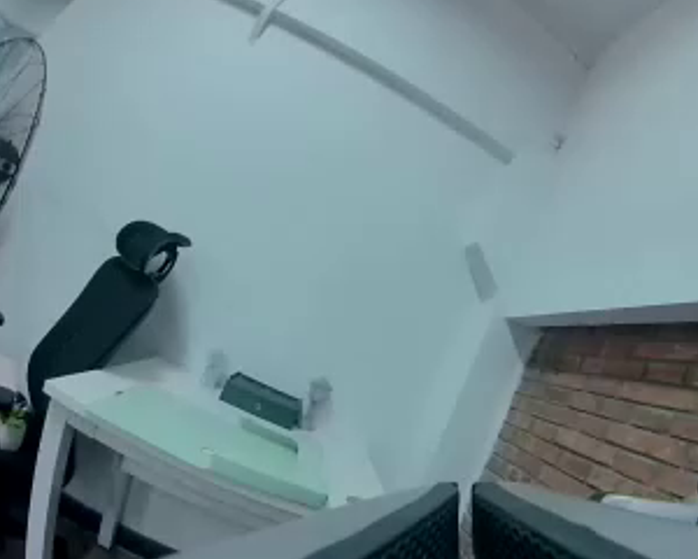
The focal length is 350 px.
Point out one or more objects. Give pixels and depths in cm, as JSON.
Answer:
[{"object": "desk", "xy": [154, 420], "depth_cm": 72.8}]

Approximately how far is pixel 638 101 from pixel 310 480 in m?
1.611

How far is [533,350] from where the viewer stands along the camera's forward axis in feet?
3.767

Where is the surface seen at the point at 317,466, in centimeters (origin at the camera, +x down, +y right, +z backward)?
(43.3, -9.1, -77.7)

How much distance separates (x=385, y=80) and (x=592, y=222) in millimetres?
1048

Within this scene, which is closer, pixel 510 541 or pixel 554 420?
pixel 510 541

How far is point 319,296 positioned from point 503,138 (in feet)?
3.451

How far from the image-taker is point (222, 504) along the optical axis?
650 mm

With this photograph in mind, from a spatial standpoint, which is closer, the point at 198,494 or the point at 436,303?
the point at 198,494

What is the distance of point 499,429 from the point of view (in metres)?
1.114

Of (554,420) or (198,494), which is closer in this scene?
(198,494)

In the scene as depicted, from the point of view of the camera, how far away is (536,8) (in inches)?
59.85

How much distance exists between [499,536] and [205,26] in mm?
1899

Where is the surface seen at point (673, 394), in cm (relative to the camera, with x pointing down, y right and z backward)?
(24.4, 68.0, -51.4)

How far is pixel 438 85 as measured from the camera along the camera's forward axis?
142.4 centimetres

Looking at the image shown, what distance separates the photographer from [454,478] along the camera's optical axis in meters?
1.076

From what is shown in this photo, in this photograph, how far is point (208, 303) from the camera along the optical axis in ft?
4.107

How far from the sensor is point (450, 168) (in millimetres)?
1425
